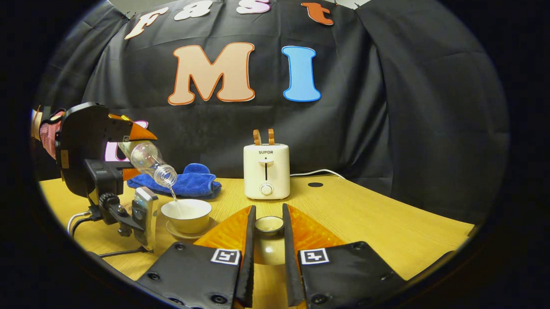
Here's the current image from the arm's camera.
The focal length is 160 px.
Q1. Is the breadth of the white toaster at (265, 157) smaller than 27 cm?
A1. Yes.

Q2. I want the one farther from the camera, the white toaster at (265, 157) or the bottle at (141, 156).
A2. The white toaster.

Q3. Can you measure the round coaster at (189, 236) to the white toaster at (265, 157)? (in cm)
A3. Approximately 28.1 cm.

